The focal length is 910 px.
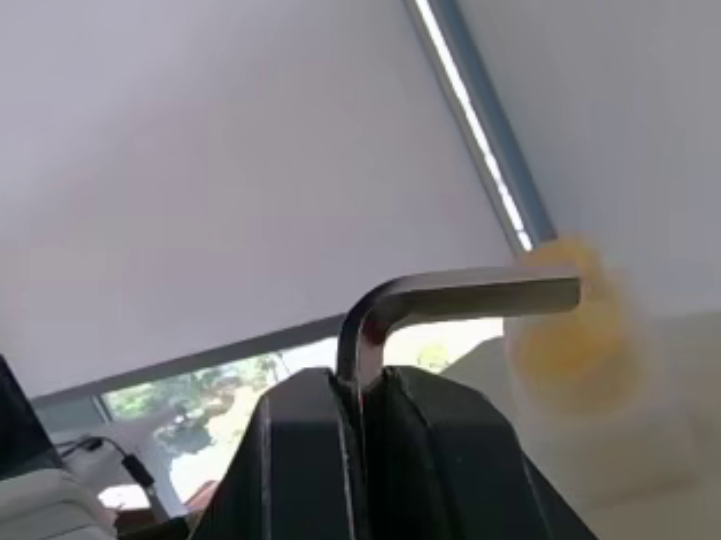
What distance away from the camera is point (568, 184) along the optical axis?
0.904m

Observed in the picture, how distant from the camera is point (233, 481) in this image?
0.247 ft

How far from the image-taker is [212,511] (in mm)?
74

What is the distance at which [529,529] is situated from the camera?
68 millimetres

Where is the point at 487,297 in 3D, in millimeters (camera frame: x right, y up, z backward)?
(14, -3, -104)

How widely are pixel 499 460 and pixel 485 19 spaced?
2.820 feet

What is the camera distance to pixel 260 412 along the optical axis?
8.4 centimetres

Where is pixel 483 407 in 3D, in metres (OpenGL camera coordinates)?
(0.011, -0.012, -0.083)

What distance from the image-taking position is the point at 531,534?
68 mm

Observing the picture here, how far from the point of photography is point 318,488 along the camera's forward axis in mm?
71

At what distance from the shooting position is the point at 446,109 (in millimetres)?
941

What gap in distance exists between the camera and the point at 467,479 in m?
0.072

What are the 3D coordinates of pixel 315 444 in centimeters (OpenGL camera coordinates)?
(-0.4, -1.5, -7.8)
